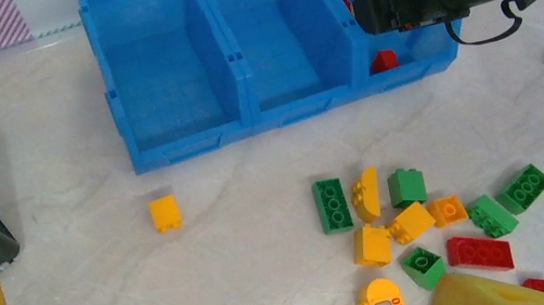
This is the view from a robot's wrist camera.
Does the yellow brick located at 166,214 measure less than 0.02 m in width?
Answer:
no
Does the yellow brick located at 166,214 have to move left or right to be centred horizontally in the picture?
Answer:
right
